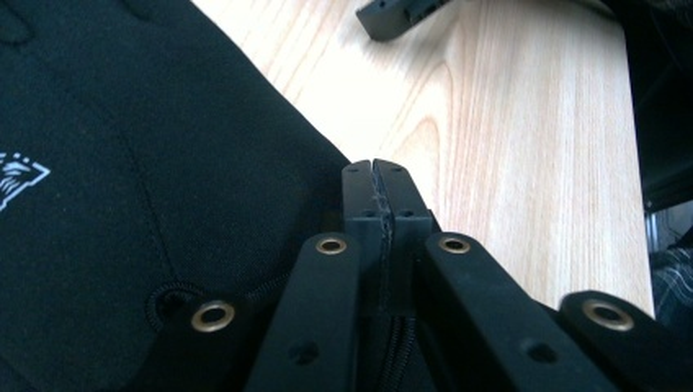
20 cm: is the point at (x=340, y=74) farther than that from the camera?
nope
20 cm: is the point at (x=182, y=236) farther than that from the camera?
nope
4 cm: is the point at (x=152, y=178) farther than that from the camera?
yep
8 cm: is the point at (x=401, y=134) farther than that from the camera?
yep
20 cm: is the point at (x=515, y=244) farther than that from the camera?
nope
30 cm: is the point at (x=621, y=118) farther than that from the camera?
nope
